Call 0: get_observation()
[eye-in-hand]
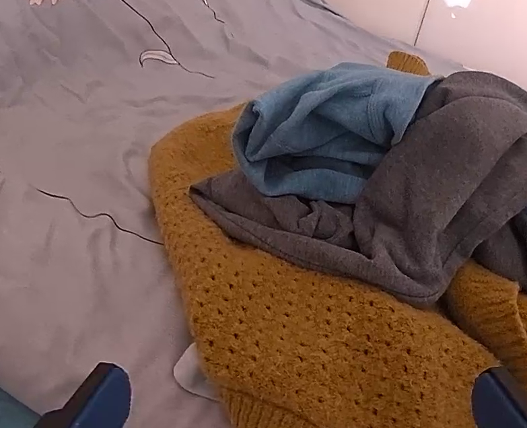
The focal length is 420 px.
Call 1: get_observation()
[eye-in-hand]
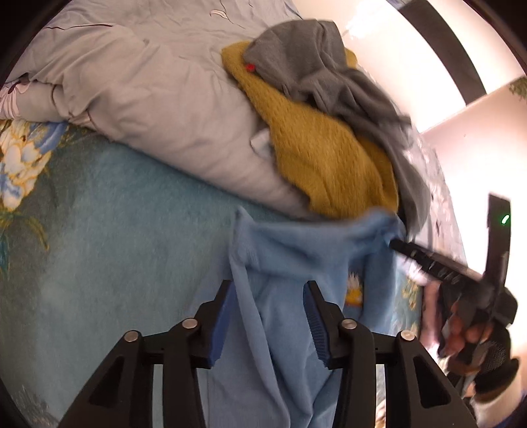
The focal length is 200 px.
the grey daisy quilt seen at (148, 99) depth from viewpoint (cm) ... 14
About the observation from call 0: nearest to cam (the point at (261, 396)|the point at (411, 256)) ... point at (261, 396)
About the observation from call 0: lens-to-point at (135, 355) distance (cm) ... 20
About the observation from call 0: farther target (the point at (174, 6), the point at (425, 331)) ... point at (174, 6)
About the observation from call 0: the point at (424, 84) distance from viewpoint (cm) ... 23
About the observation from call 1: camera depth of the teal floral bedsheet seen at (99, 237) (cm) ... 15
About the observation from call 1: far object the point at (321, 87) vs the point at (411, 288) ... point at (411, 288)
